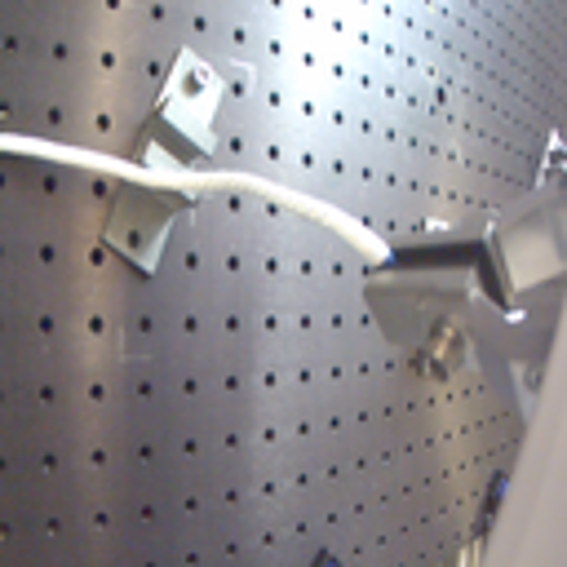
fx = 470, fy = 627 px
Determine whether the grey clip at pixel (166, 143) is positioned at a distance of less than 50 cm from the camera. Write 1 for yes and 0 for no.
1
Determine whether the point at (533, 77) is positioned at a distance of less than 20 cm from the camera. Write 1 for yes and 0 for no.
0
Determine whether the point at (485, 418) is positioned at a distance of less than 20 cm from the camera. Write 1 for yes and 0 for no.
0
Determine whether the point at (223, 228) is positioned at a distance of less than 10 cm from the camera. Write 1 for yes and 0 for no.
0
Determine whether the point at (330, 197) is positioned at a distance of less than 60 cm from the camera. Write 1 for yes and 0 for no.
1
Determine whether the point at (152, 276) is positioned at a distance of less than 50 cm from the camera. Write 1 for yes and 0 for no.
1
